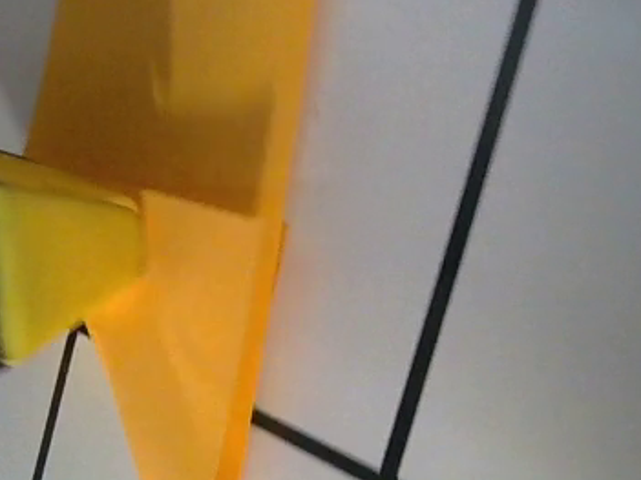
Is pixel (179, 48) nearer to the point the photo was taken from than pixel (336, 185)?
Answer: no
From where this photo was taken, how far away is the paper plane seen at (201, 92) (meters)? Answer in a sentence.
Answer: The distance between the lens and the paper plane seen at (201, 92) is 0.175 m.
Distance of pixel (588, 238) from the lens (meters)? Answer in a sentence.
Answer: Pixel (588, 238) sits 0.126 m from the camera.
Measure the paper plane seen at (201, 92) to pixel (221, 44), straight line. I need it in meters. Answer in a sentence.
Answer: The direct distance between the paper plane seen at (201, 92) and pixel (221, 44) works out to 0.012 m.
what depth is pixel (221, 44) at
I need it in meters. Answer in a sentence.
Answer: From the lens, pixel (221, 44) is about 0.172 m away.
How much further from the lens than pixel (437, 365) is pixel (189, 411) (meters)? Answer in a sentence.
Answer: The camera's distance to pixel (189, 411) is greater than its distance to pixel (437, 365) by 0.024 m.
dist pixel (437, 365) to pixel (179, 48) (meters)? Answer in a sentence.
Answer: Between pixel (437, 365) and pixel (179, 48), the distance is 0.102 m.
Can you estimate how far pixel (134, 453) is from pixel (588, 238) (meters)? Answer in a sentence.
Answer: Taking depth into account, pixel (588, 238) and pixel (134, 453) are 0.116 m apart.
